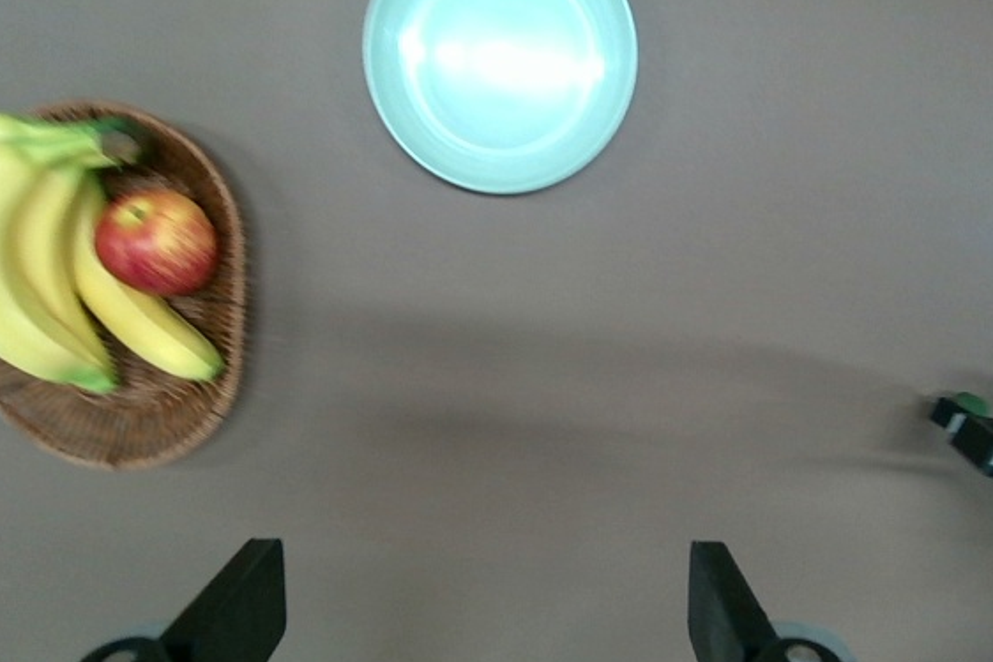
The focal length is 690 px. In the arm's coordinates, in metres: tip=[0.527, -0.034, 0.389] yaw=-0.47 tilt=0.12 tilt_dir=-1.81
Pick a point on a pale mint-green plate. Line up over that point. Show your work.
Pale mint-green plate: at (500, 37)
Spot straight below the gripper: (505, 275)
Gap right in the image ≈ 0.000 m
Gap up in the image ≈ 0.182 m
Image right, in the arm's axes = (cos(yaw), sin(yaw)) = (cos(-0.47), sin(-0.47)) = (0.892, -0.453)
Image up, in the arm's axes = (-sin(yaw), cos(yaw)) = (0.453, 0.892)
Move = gap right · image right + gap up · image up = 0.000 · (0.892, -0.453) + 0.182 · (0.453, 0.892) = (0.082, 0.162) m
Target = tip + move = (0.527, -0.034) + (0.082, 0.162) = (0.609, 0.128) m
Distance to move = √(0.082² + 0.162²) = 0.182 m
Lined up to begin with (within 0.02 m)? 0.182 ≥ 0.02, so no
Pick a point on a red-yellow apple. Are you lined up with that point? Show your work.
Red-yellow apple: at (156, 237)
Spot straight below the gripper: (505, 275)
Gap right in the image ≈ -0.239 m
Gap up in the image ≈ 0.044 m
Image right, in the arm's axes = (cos(yaw), sin(yaw)) = (cos(-0.47), sin(-0.47)) = (0.892, -0.453)
Image up, in the arm's axes = (-sin(yaw), cos(yaw)) = (0.453, 0.892)
Move = gap right · image right + gap up · image up = -0.239 · (0.892, -0.453) + 0.044 · (0.453, 0.892) = (-0.193, 0.148) m
Target = tip + move = (0.527, -0.034) + (-0.193, 0.148) = (0.334, 0.114) m
Distance to move = √((-0.193)² + 0.148²) = 0.243 m
Lined up (within 0.02 m)? 0.243 ≥ 0.02, so no
